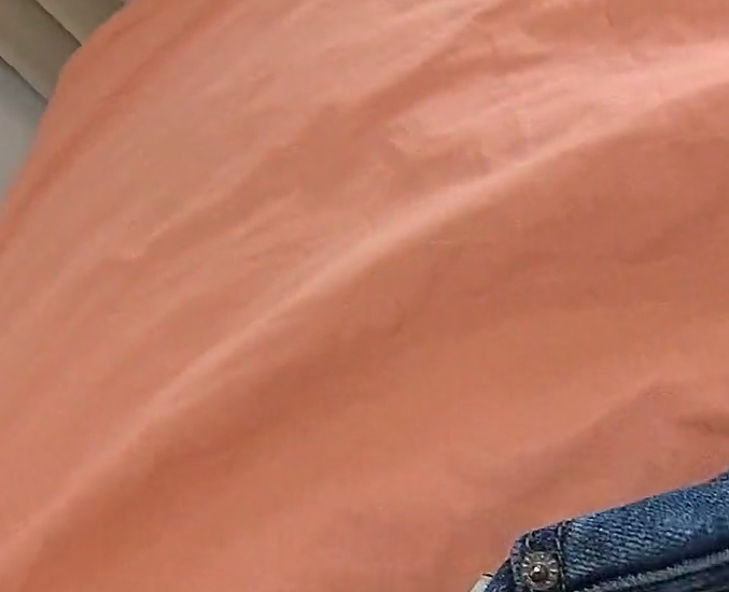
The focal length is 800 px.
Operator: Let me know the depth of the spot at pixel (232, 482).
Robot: 246 millimetres
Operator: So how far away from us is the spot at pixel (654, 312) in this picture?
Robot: 200 millimetres
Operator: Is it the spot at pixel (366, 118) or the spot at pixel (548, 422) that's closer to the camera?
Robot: the spot at pixel (548, 422)
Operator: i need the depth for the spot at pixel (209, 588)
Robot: 227 millimetres
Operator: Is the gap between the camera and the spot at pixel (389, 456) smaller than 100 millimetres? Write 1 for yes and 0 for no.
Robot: 0
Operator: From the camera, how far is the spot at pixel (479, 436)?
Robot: 207 millimetres
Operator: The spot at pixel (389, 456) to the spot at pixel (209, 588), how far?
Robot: 69 millimetres
